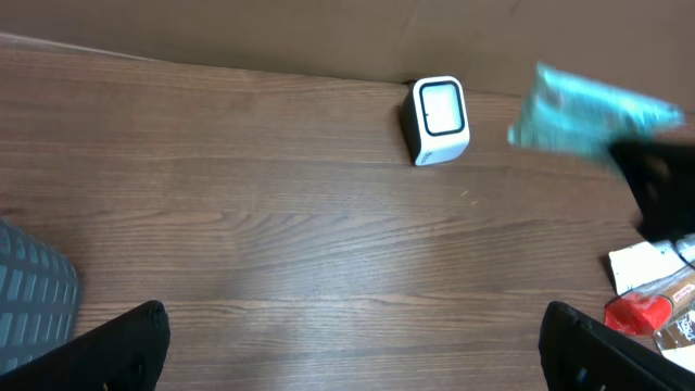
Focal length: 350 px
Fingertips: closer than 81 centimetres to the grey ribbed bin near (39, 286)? Yes.
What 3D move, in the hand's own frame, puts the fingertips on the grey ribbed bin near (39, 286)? Left 30.3 centimetres, then down 15.6 centimetres, then forward 19.6 centimetres.
